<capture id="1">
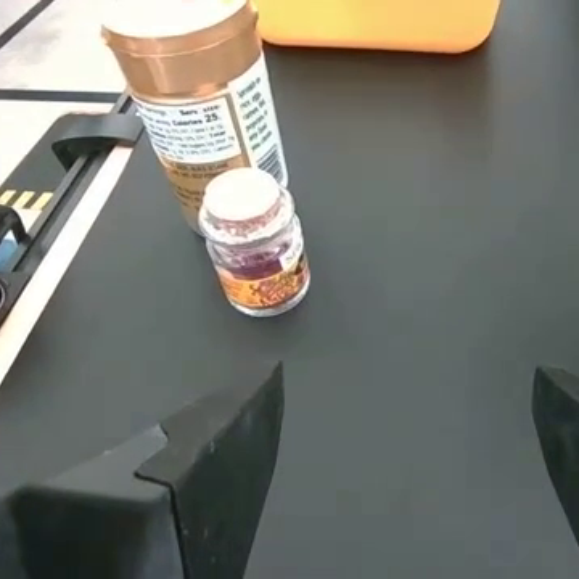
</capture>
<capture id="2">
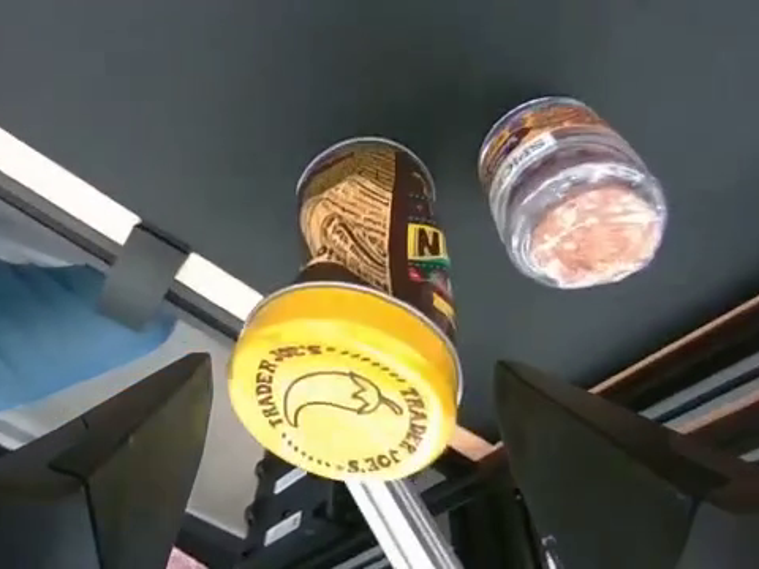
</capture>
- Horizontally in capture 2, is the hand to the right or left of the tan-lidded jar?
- left
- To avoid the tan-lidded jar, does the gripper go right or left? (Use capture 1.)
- right
